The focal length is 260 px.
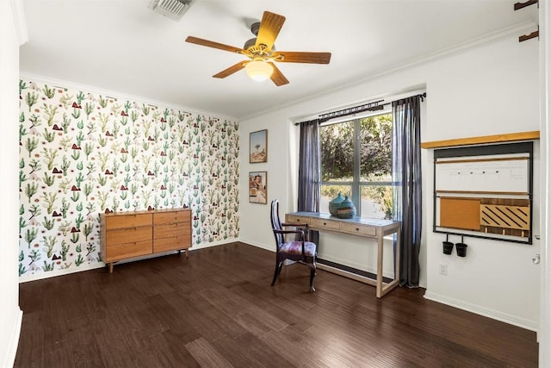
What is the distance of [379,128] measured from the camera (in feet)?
12.0

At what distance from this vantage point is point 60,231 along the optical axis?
3.59 metres

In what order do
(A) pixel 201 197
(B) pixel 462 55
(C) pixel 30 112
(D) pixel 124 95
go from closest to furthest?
(B) pixel 462 55, (C) pixel 30 112, (D) pixel 124 95, (A) pixel 201 197

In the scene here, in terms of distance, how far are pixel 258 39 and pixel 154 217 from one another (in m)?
3.11

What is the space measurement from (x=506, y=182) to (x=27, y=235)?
5421mm

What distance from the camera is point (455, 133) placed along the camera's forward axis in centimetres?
270

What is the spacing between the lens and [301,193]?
438 cm

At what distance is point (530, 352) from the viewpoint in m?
1.95

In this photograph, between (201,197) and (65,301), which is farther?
(201,197)

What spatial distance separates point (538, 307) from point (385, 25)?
274 centimetres

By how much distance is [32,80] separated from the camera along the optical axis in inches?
133

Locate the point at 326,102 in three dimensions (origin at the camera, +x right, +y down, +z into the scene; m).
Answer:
(0.77, -1.24, 3.95)

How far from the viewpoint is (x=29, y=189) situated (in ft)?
11.0

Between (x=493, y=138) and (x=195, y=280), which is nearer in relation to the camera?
(x=493, y=138)

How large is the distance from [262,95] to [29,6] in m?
2.69

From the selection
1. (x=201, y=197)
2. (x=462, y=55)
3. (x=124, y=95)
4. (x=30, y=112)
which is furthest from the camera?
(x=201, y=197)

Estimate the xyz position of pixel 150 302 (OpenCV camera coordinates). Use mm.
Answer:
(-1316, 1248, 2746)

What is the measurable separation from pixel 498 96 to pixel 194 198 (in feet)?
14.9

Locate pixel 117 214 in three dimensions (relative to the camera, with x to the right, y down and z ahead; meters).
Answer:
(-2.27, 0.43, 3.75)

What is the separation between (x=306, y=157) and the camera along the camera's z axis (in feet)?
14.2

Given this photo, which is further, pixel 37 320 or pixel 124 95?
pixel 124 95

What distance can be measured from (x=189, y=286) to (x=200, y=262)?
94cm

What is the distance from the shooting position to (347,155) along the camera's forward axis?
402 centimetres
